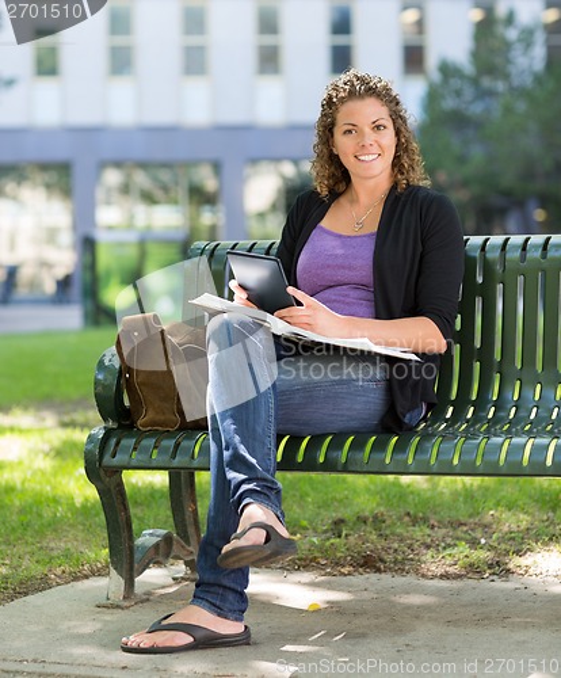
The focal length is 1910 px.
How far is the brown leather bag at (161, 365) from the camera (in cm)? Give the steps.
Opposite edges: (155, 313), (155, 431)
True span ~ 34.4 cm
Span in pixels = 431 - 313 = 118 px
Distance from the camera = focal length * true span / span in pixels = 1910 * 34.4 / 118 = 556.8 cm
